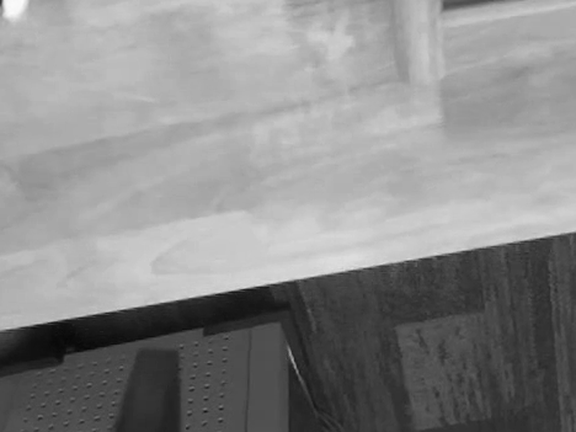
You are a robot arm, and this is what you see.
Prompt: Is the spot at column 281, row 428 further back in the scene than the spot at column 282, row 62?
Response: Yes

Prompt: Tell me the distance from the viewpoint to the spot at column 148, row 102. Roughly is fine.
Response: I'd estimate 59 cm.

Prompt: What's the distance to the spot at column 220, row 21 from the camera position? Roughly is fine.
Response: Roughly 56 cm from the viewpoint.

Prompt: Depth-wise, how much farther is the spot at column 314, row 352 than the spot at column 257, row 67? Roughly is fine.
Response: My estimate is 117 cm.

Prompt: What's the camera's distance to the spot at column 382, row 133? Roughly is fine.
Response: Roughly 61 cm from the viewpoint.

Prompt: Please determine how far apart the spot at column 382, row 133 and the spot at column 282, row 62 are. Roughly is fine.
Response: Roughly 8 cm.

